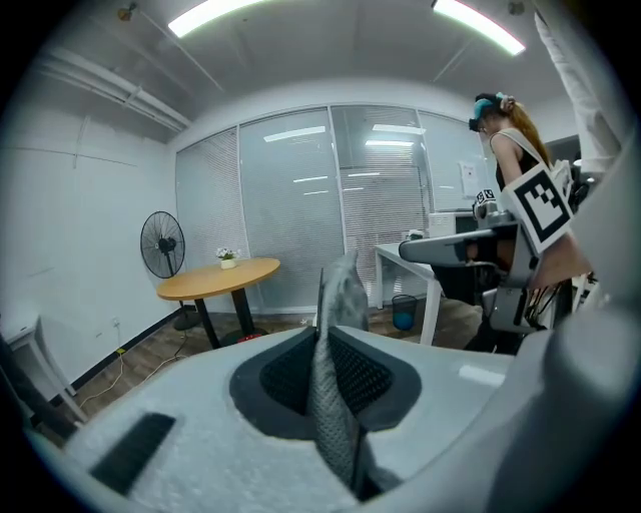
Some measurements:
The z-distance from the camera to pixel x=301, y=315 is 1719 millimeters.
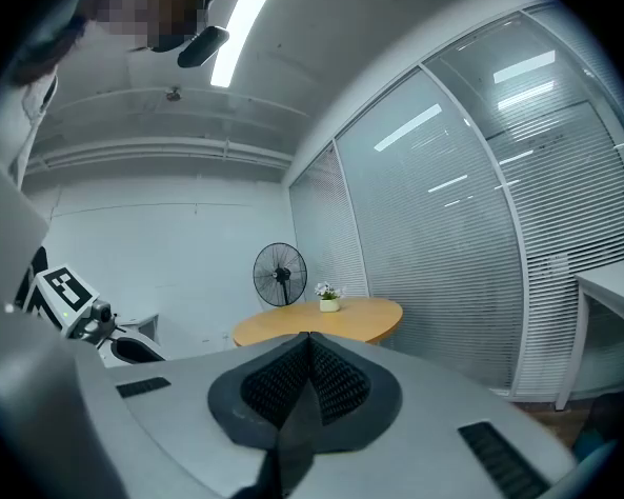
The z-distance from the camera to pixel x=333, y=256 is 1657 millimeters.
